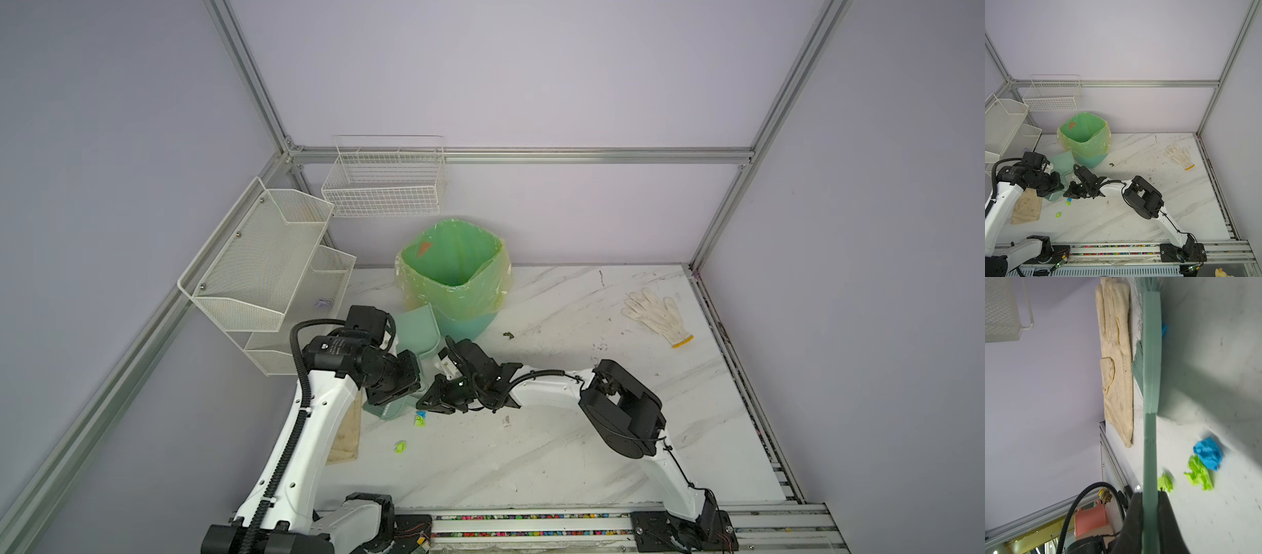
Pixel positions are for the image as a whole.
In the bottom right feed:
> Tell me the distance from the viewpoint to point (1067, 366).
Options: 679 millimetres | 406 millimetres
406 millimetres
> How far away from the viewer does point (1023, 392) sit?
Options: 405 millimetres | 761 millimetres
405 millimetres
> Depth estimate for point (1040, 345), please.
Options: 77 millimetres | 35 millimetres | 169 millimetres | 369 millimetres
369 millimetres
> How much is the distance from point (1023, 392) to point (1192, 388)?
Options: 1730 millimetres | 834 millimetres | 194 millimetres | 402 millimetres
402 millimetres
